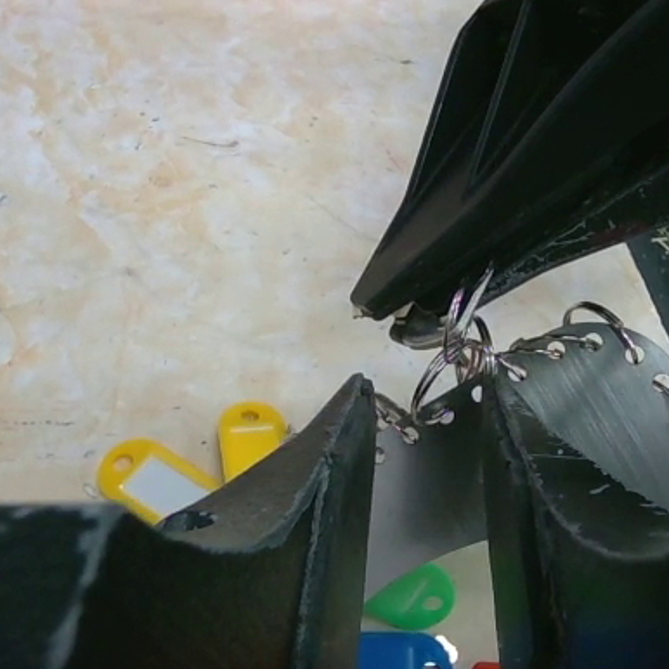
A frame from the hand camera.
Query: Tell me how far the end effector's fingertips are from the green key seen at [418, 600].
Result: 0.085 m
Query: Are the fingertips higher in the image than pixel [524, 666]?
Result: yes
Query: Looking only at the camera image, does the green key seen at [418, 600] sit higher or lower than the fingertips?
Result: lower
